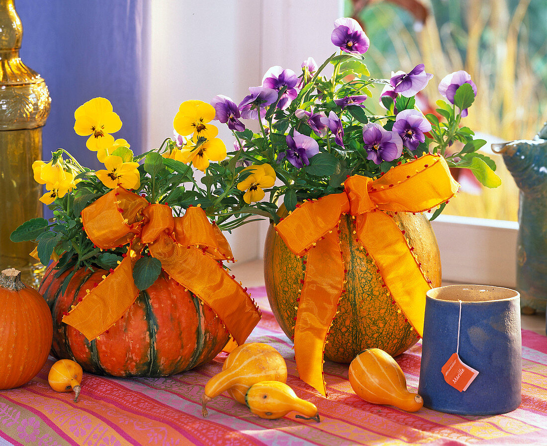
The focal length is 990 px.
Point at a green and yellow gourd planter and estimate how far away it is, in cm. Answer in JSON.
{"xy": [359, 294], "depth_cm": 100.2}
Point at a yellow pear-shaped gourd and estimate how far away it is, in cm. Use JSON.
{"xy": [245, 371], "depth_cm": 92.9}
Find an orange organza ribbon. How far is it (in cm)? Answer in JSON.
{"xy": [376, 241], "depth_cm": 99.2}
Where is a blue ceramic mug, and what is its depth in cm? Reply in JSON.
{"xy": [475, 348], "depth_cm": 89.7}
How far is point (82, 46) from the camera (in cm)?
129.6
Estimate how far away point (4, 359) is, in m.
0.95
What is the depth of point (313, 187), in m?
1.03
